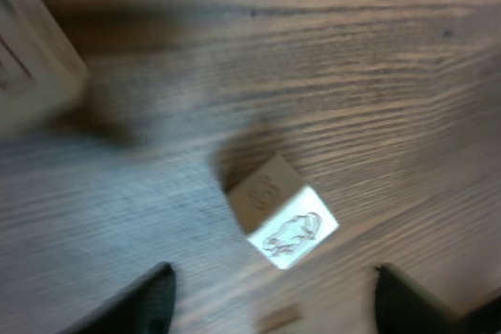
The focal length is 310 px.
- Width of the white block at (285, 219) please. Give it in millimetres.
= 30
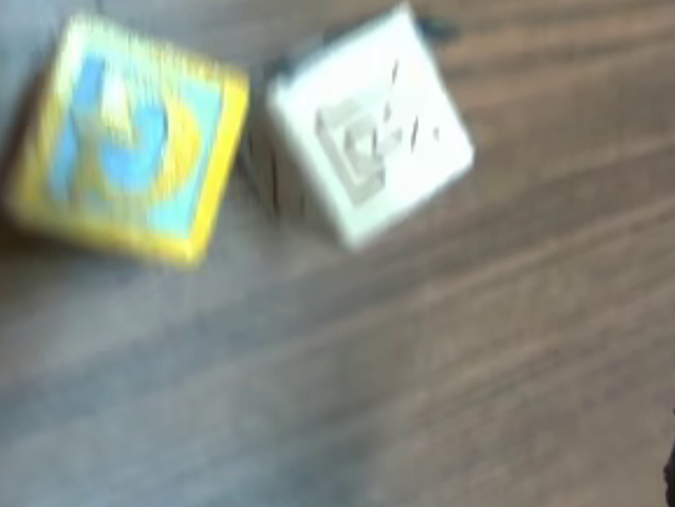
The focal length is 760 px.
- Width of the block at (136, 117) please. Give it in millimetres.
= 30
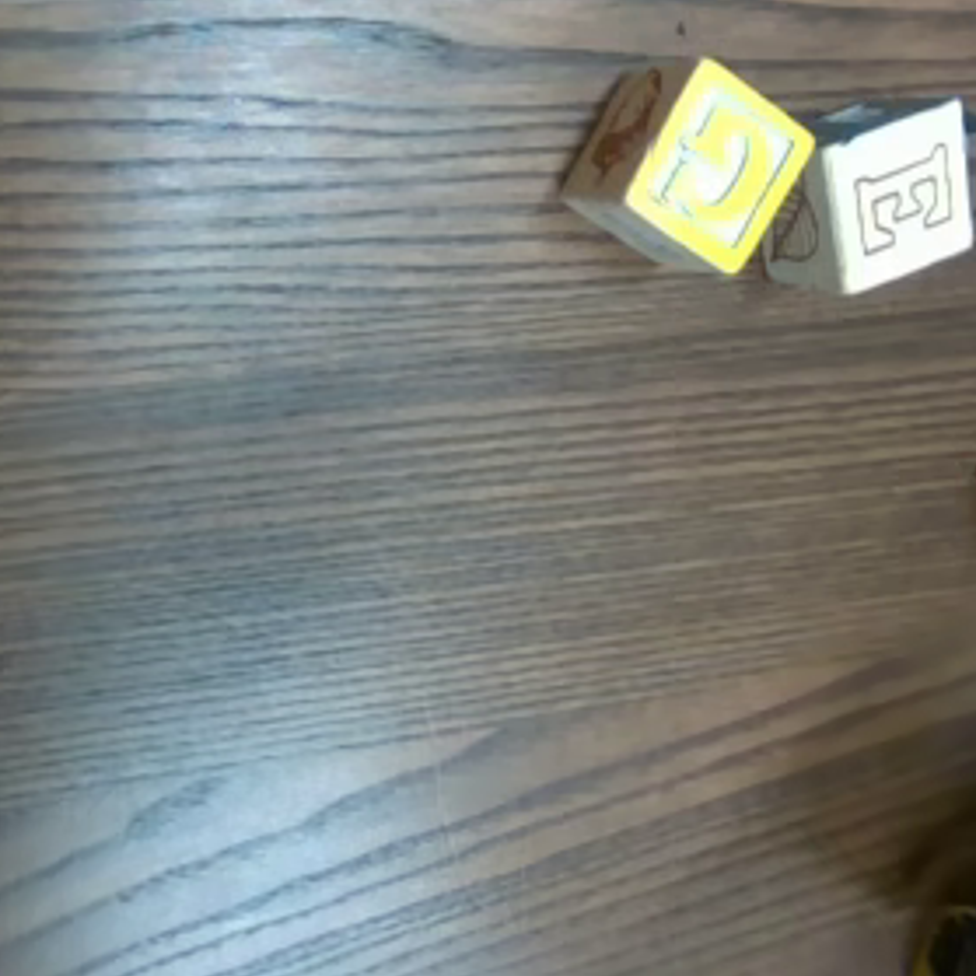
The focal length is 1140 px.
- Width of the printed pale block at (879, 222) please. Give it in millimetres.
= 33
